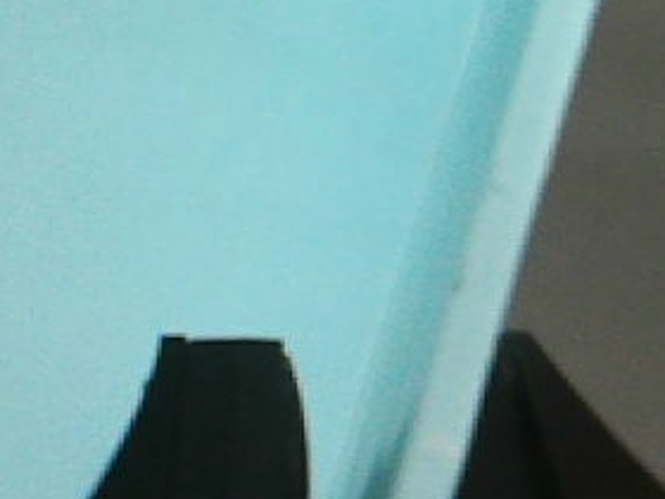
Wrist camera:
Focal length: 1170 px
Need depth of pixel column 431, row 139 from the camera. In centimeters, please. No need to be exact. 21 centimeters.
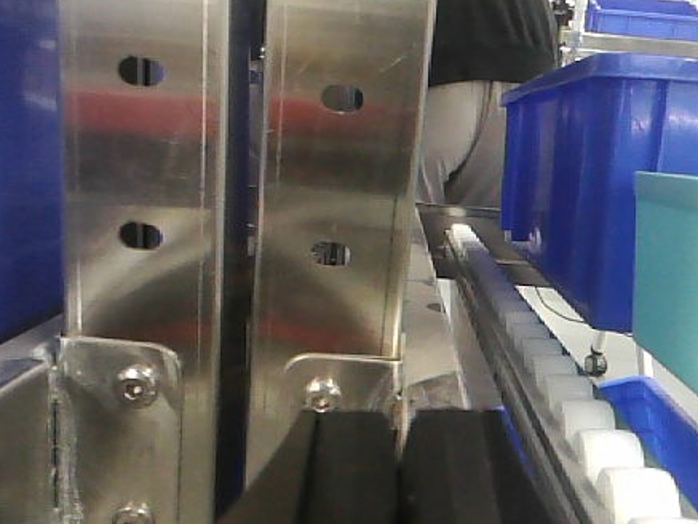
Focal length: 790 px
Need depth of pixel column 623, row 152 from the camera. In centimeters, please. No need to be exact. 47 centimeters.
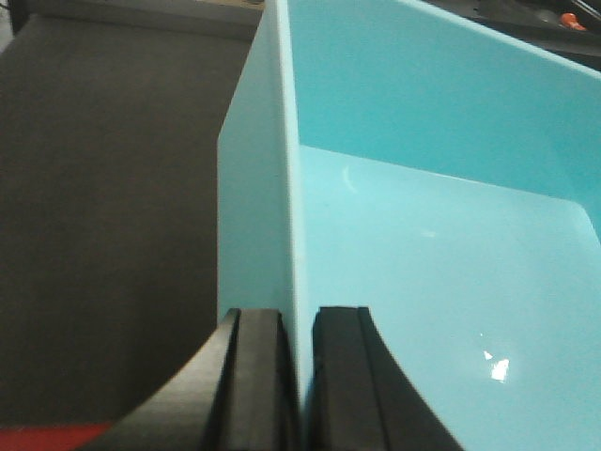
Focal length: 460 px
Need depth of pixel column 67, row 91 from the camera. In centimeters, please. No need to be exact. 76 centimeters.
